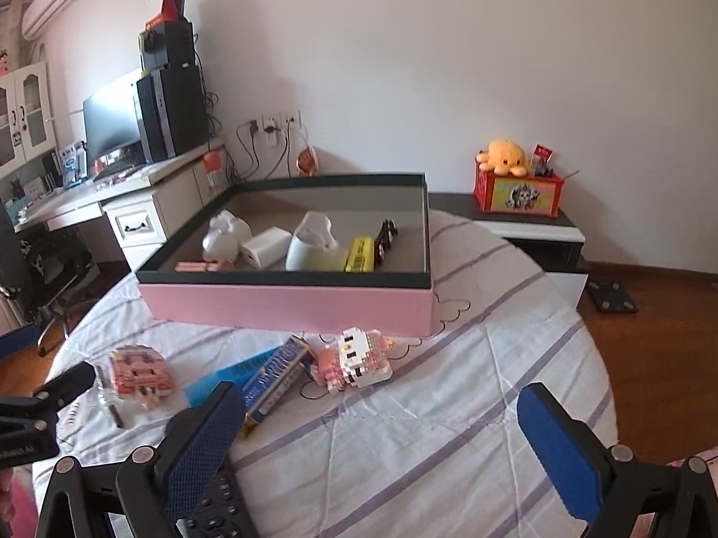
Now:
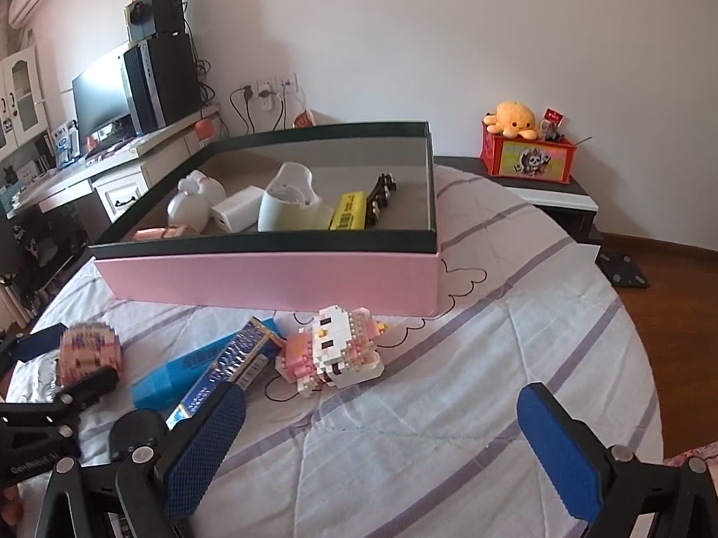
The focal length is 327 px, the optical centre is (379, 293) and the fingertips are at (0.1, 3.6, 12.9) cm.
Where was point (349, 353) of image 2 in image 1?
[368, 361]
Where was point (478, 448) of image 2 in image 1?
[462, 428]
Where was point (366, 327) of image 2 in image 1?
[379, 343]
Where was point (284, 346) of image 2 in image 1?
[316, 357]
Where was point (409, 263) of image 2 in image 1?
[409, 296]
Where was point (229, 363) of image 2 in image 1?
[276, 369]
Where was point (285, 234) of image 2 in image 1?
[311, 273]
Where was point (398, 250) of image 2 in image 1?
[400, 286]
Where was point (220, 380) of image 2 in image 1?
[267, 381]
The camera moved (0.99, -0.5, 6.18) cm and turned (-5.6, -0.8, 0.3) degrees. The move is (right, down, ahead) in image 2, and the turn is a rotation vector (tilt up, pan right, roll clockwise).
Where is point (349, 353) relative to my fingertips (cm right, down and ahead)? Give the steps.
In image 1: (368, 361)
Lens distortion: small
Without the rotation = (368, 361) rotated by (5.6, 0.8, -0.3) degrees = (373, 328)
Shift in y = 328 - 353 = -25 px
Pixels from centre = 328 - 293 = 35 px
Depth = (focal length * move down - pixels from centre * move ahead) / shift = (327 * (-0.5) - 35 * 6.18) / (-25) = (-163.5 - 216.3) / (-25) = -379.8 / (-25) = 15.2 cm
Right of the camera = (x - centre x) * depth / focal length = (349 - 379) * 15.2 / 327 = -1.4 cm
Down from the camera = (y - centre y) * depth / focal length = (353 - 293) * 15.2 / 327 = 2.8 cm
From the fingertips = (right, down, depth) - fingertips = (-1.4, 2.8, 15.2) - (0.1, 3.6, 12.9) = (-1.5, -0.8, 2.3) cm
Between the fingers? no
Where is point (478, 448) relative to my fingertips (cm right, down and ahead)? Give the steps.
In image 1: (462, 428)
Lens distortion: noticeable, but triangulation still works here
Without the rotation = (462, 428) rotated by (5.6, 0.8, -0.3) degrees = (465, 392)
Shift in y = 392 - 448 = -56 px
Pixels from centre = 392 - 293 = 99 px
Depth = (focal length * move down - pixels from centre * move ahead) / shift = (327 * (-0.5) - 99 * 6.18) / (-56) = (-163.5 - 611.82) / (-56) = -775.32 / (-56) = 13.8 cm
Right of the camera ≈ 4.8 cm
Down from the camera ≈ 7.3 cm
From the fingertips = (right, down, depth) - fingertips = (4.8, 7.3, 13.8) - (0.1, 3.6, 12.9) = (4.7, 3.7, 0.9) cm
Between the fingers? no
